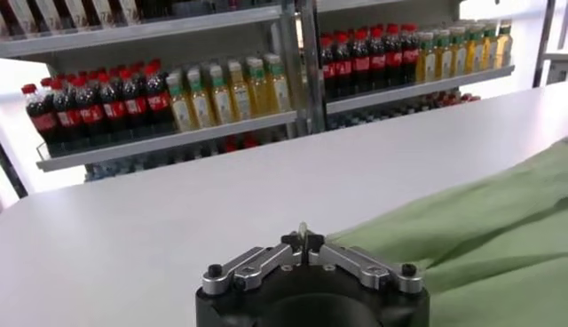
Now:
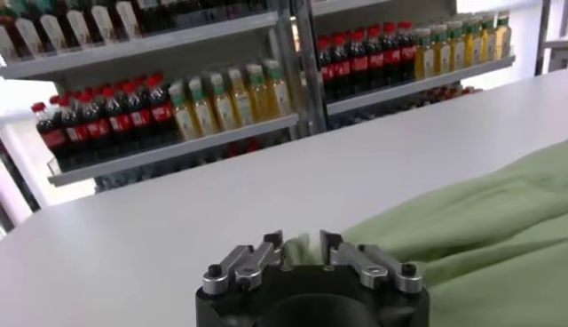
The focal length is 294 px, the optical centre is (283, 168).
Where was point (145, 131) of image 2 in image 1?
[139, 119]
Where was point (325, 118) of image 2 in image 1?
[324, 117]
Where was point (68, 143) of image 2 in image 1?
[59, 128]
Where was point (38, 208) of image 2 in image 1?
[25, 194]
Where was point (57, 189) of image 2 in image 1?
[45, 174]
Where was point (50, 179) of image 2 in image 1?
[38, 163]
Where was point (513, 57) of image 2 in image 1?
[512, 66]
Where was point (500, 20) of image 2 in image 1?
[502, 29]
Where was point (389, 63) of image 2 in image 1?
[390, 65]
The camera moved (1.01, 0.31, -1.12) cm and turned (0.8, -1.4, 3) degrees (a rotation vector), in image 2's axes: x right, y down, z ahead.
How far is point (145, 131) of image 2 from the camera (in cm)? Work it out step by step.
Same point in image 1: (139, 119)
Lens distortion: small
With the camera's turn undone = (139, 119) rotated by (-0.8, 1.4, -3) degrees = (146, 131)
Parallax in x = 146 - 145 = 1 px, too small to triangulate
Depth ≈ 102.6 cm
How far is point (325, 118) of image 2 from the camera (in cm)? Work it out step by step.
Same point in image 1: (324, 117)
Lens distortion: small
With the camera's turn undone = (324, 117) rotated by (-0.8, 1.4, -3) degrees = (329, 119)
Parallax in x = 329 - 325 = 4 px, too small to triangulate
Depth ≈ 102.0 cm
